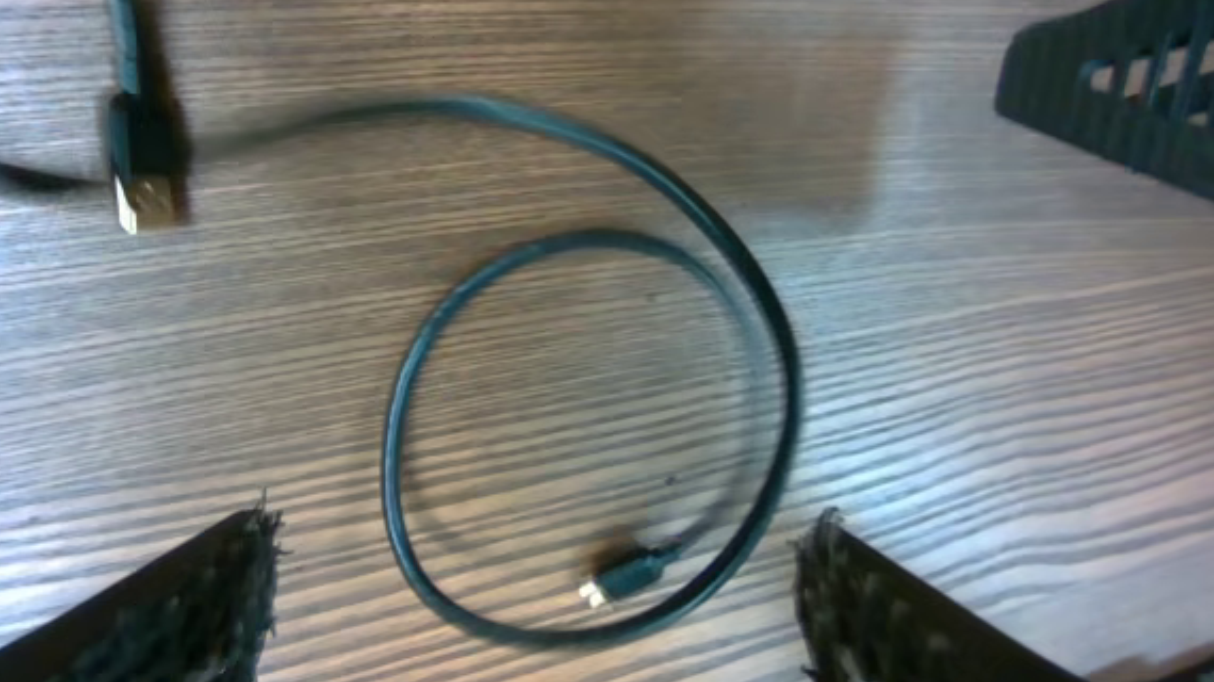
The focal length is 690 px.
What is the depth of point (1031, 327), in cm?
27.5
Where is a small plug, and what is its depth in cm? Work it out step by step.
Position in the image: (627, 572)
Opposite edges: (581, 597), (676, 550)
Size in pixels = √((676 − 581)² + (597 − 550)²) = 106 px
Real size ≈ 3.7 cm
Depth = focal length × real size / size in pixels = 690 × 3.7 / 106 = 24.1 cm
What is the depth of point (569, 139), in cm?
20.1
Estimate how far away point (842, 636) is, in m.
0.08
